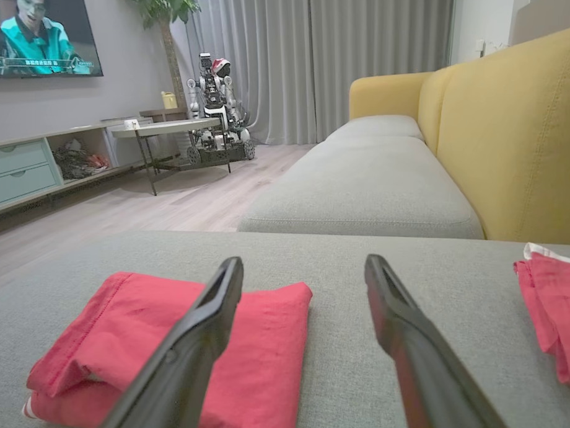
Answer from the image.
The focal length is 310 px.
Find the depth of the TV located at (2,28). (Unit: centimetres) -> Approximately 191.0 cm.
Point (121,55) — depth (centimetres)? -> Approximately 280.3 cm.
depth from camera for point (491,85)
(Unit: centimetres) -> Approximately 66.5 cm.
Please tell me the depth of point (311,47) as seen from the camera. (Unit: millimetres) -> Approximately 3427 mm.
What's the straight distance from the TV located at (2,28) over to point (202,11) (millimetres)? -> Approximately 2276 mm.
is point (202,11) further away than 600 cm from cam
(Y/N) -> N.
